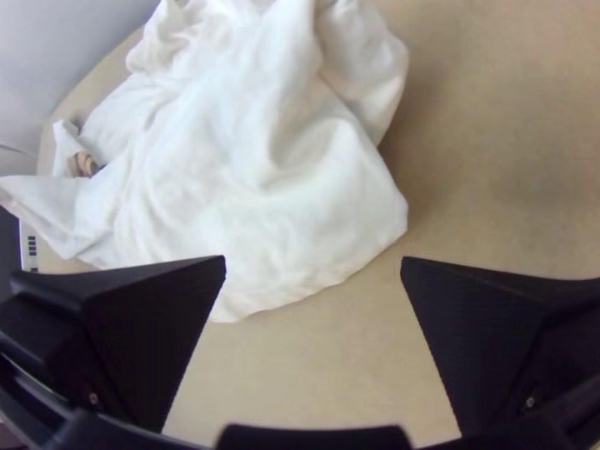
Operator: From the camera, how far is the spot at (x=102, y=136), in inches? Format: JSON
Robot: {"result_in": 12.6}
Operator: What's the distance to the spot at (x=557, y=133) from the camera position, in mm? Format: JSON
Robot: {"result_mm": 118}
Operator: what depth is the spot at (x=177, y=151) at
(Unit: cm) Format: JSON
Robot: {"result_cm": 15.4}
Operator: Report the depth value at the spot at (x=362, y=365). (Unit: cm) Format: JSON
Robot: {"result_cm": 17.8}
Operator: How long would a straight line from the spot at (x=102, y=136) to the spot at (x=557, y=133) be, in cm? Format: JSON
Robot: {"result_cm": 49.1}
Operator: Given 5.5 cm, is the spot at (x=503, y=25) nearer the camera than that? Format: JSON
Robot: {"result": false}
